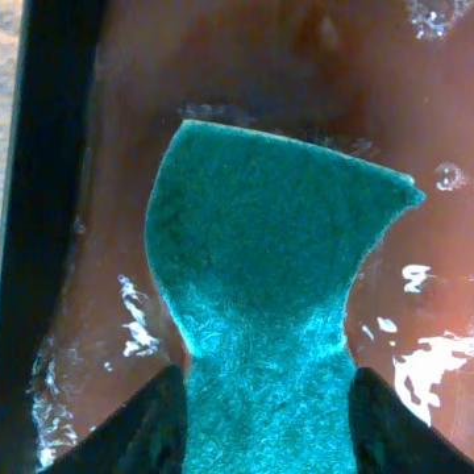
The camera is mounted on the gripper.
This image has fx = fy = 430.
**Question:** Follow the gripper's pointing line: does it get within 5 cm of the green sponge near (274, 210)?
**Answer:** Yep

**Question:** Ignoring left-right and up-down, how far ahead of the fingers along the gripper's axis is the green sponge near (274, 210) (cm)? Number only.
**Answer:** 2.4

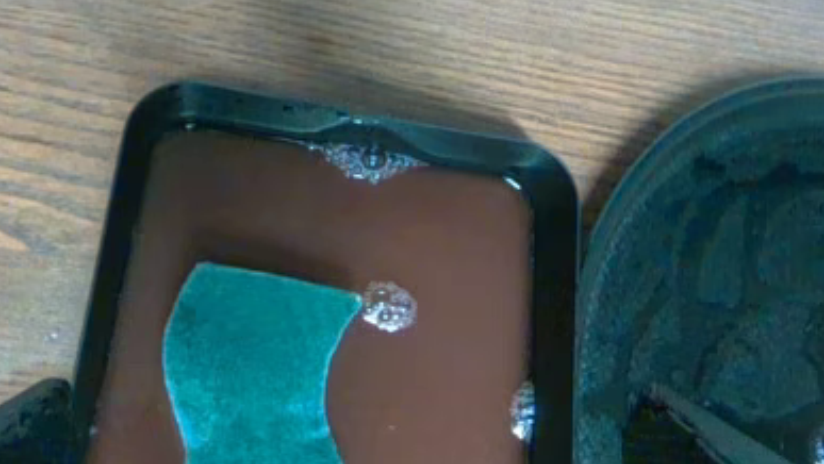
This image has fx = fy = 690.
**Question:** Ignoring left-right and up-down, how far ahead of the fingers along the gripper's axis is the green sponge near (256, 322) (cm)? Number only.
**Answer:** 14.0

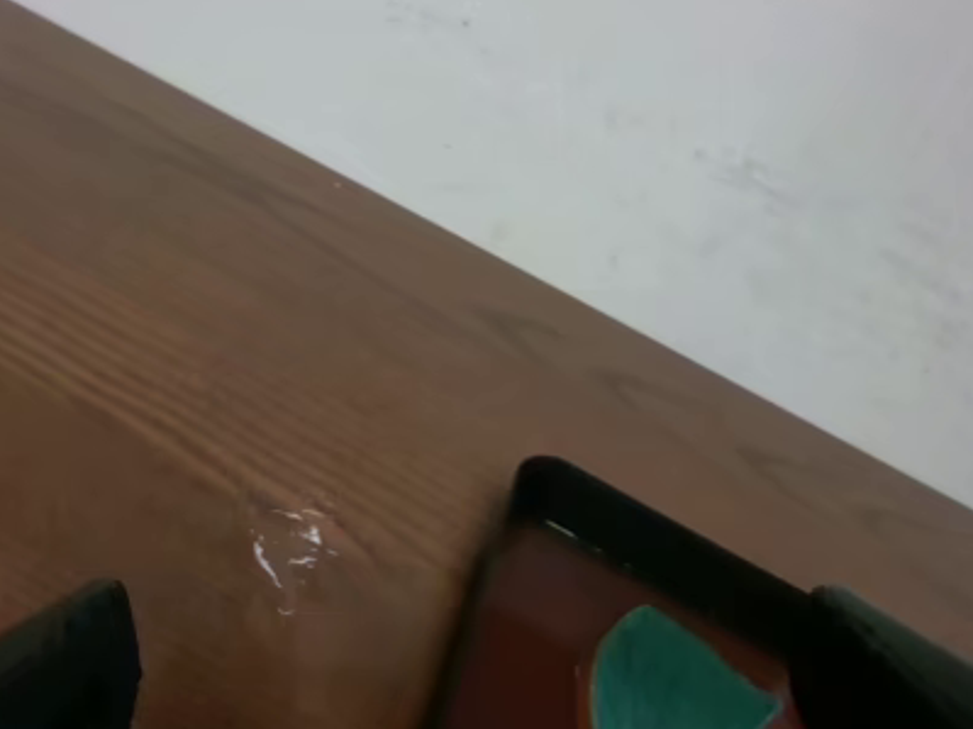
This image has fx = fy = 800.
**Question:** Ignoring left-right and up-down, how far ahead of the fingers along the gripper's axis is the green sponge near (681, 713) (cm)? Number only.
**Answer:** 12.8

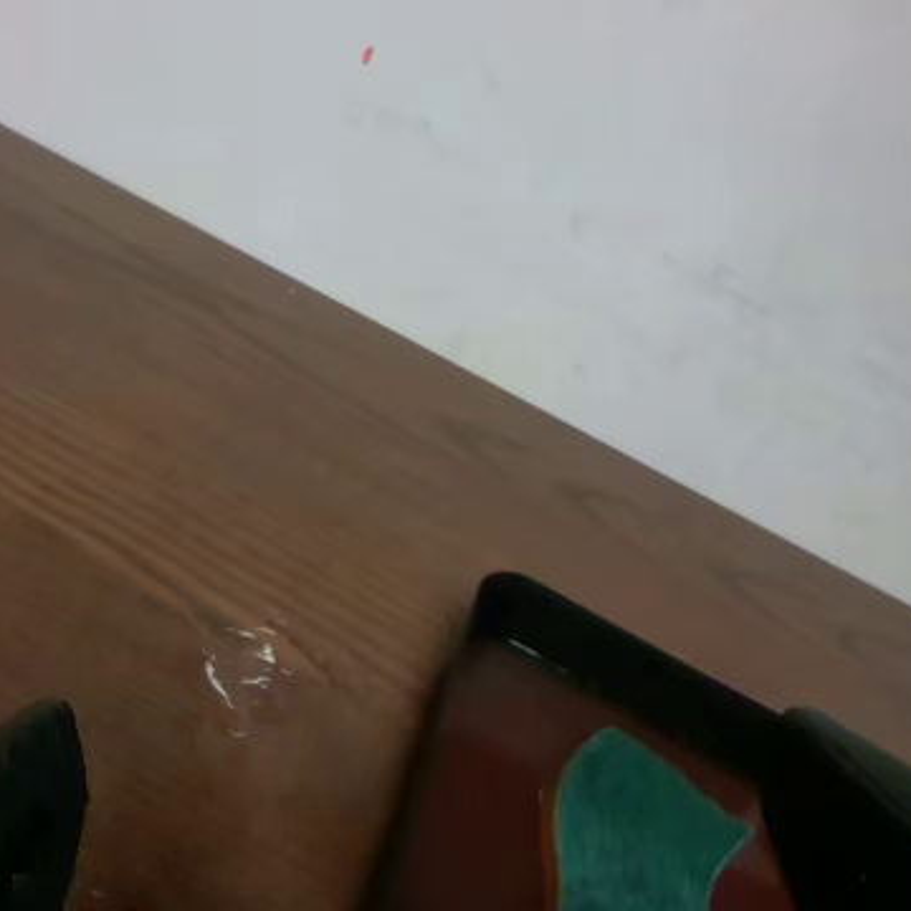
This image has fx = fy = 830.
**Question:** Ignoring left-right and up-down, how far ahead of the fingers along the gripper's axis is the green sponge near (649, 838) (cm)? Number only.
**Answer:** 12.8

